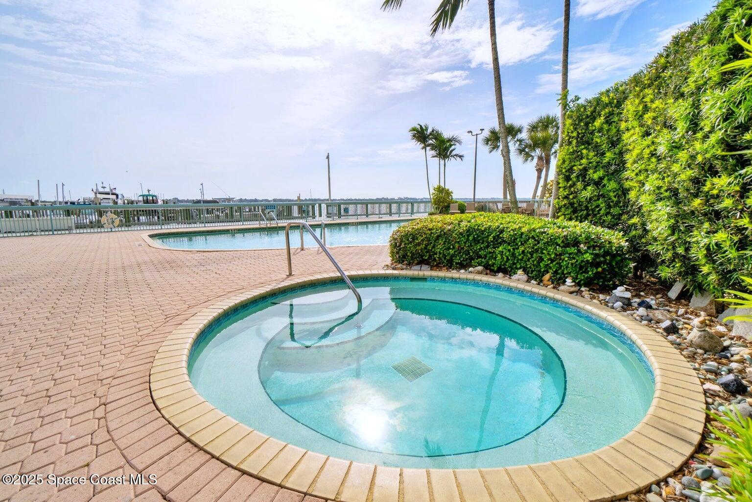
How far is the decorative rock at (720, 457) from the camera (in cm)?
136.5
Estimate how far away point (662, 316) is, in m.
2.913
